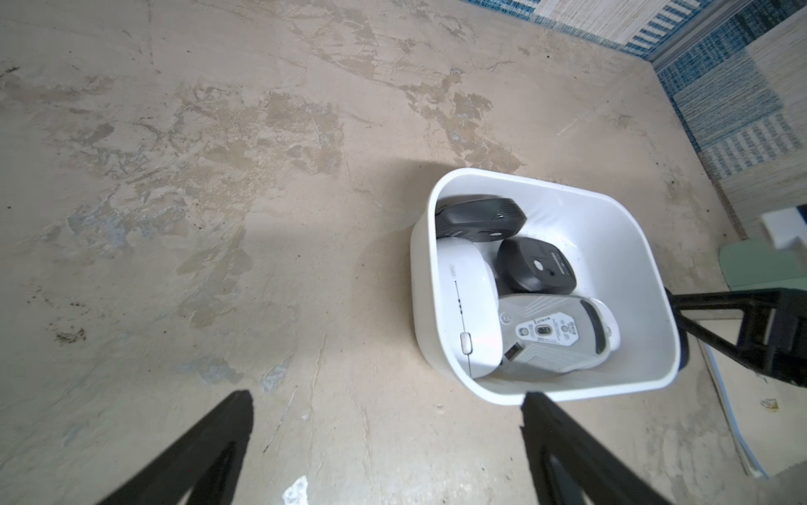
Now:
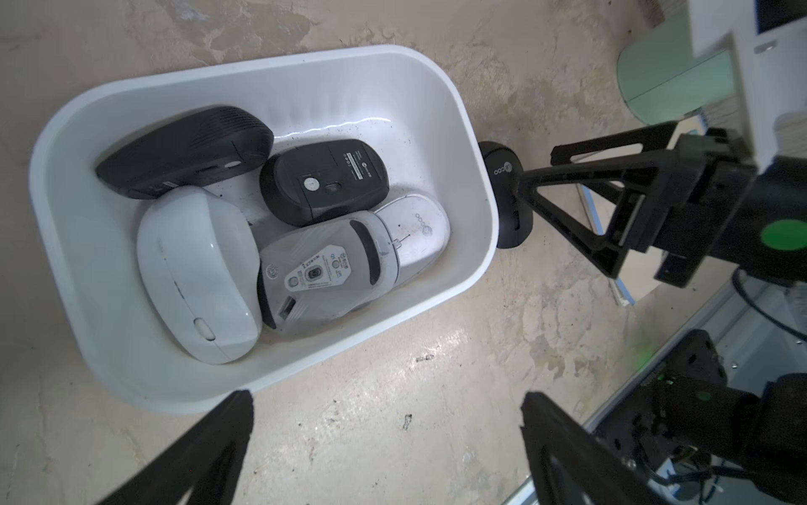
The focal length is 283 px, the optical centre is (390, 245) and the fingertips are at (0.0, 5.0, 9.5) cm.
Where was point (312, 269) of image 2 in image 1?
[542, 327]
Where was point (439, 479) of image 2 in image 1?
out of view
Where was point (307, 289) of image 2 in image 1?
[536, 341]
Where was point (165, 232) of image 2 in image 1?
[456, 263]
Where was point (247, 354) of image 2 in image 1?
[483, 377]
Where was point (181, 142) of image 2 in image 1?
[489, 211]
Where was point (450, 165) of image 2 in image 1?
[624, 285]
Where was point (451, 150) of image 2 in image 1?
[627, 274]
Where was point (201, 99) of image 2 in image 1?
[488, 189]
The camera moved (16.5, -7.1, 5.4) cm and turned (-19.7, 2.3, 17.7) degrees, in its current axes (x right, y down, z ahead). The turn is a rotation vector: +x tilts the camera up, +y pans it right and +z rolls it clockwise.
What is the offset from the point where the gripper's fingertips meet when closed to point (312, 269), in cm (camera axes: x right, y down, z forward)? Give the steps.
Same point in image 1: (542, 327)
Lens distortion: small
With the camera's turn undone = (542, 327) rotated by (19.7, -2.3, -17.7) degrees = (529, 182)
Shift in x = 529 - 312 = 217 px
Pixels from centre = 529 - 390 = 139 px
Depth = (focal length * move right - pixels from centre * move ahead) / shift = (283 * 16.5 - 139 * 5.4) / 217 = (4669.5 - 750.6) / 217 = 3918.9 / 217 = 18.1 cm
Right of the camera ≈ -4.9 cm
Down from the camera ≈ 1.4 cm
Offset = (right, down, depth) - fingertips = (-4.9, 1.4, 18.1) - (0.0, 5.0, 9.5) = (-4.9, -3.6, 8.6) cm
Would closing now pinch that exact spot? no
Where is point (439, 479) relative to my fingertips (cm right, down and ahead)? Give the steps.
Same point in image 1: out of view, so can't triangulate
Estimated depth ≈ 23.7 cm
Right of the camera ≈ 4.2 cm
Down from the camera ≈ 18.4 cm
Offset = (right, down, depth) - fingertips = (4.2, 18.4, 23.7) - (0.0, 5.0, 9.5) = (4.2, 13.4, 14.2) cm
Would closing now pinch that exact spot? no
